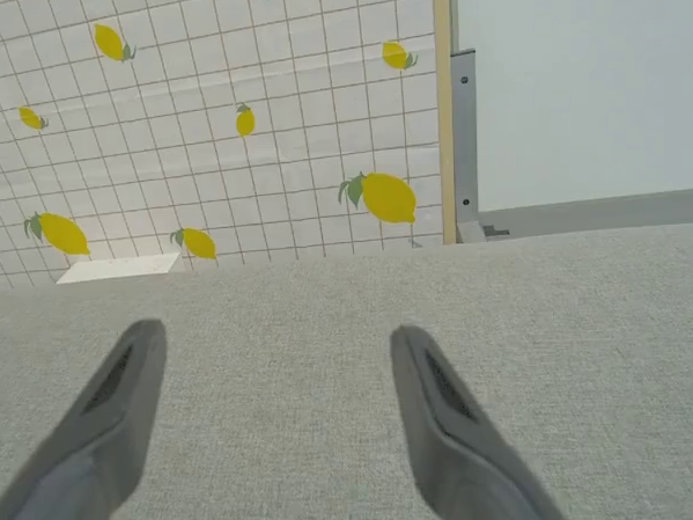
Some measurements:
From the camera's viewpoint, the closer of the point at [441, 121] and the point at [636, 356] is the point at [636, 356].
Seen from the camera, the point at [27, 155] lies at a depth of 91.4 cm.
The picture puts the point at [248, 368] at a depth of 31.8 cm.
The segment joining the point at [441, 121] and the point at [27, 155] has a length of 67.6 cm.
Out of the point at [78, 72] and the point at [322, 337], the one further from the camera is the point at [78, 72].
